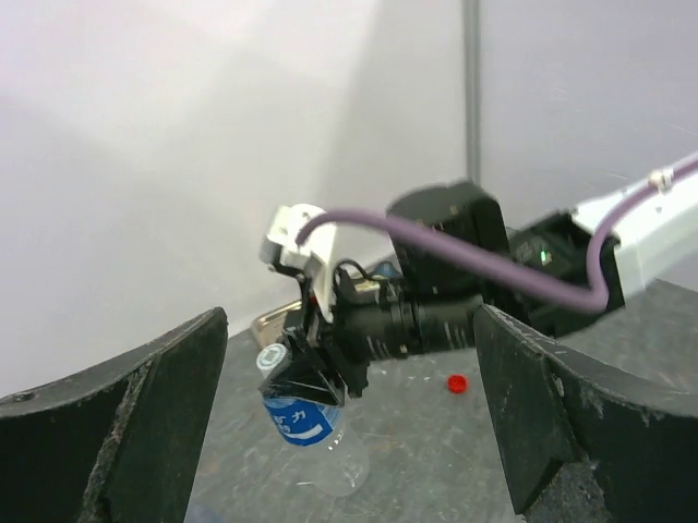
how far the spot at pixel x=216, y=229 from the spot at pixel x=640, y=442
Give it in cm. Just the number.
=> 80.4
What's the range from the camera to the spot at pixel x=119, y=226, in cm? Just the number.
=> 70.3
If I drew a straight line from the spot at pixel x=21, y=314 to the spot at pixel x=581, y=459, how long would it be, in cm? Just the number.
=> 81.5
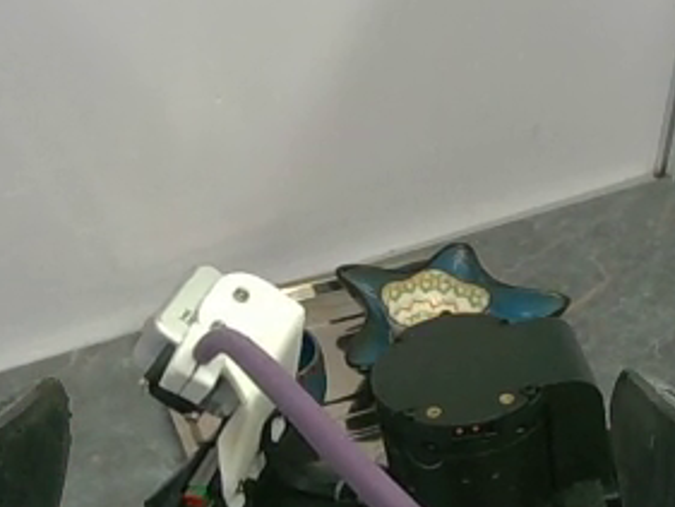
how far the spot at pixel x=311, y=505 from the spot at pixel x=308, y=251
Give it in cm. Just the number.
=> 64.1
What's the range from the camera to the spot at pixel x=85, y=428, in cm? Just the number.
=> 76.8
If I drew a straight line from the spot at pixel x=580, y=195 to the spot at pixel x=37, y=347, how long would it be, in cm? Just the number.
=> 62.5
